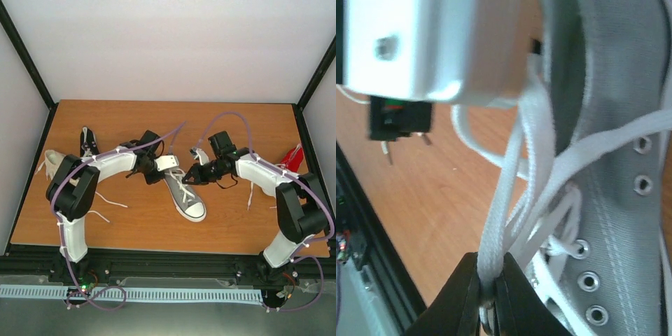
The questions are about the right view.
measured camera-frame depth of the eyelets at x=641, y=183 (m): 0.128
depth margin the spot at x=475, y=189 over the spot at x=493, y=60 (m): 0.185
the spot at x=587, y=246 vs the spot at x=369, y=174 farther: spot at x=369, y=174
